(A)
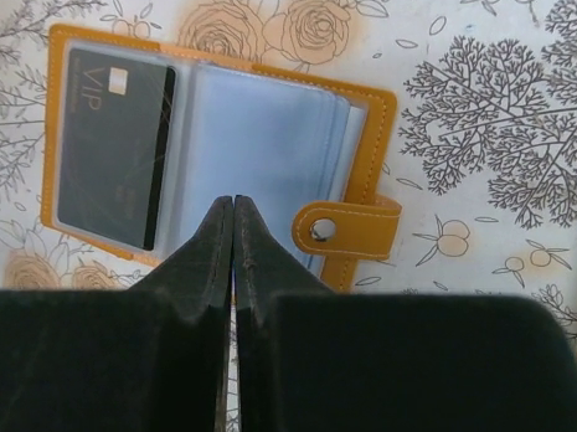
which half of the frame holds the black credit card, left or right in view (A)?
left

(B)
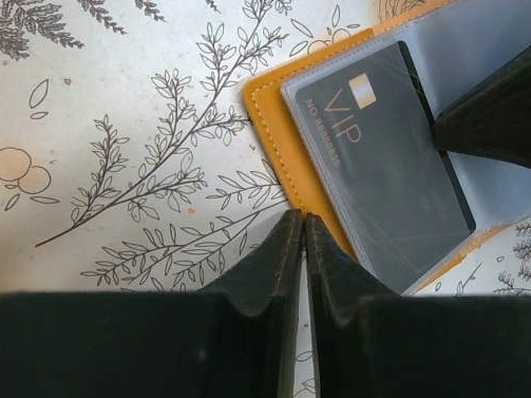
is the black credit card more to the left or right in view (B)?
right

